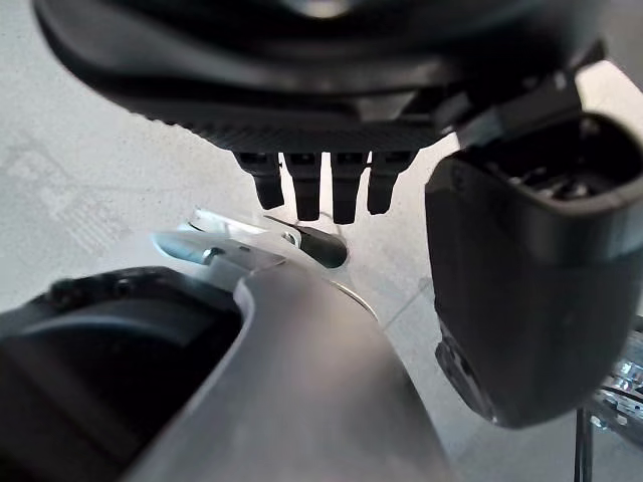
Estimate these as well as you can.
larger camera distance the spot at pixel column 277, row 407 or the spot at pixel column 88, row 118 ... The spot at pixel column 88, row 118.
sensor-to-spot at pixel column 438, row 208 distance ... 6 centimetres.
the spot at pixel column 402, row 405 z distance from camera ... 7 centimetres.
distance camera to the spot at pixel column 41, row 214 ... 57 centimetres.
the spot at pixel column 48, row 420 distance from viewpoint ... 6 centimetres.
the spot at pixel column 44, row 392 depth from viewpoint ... 6 centimetres.
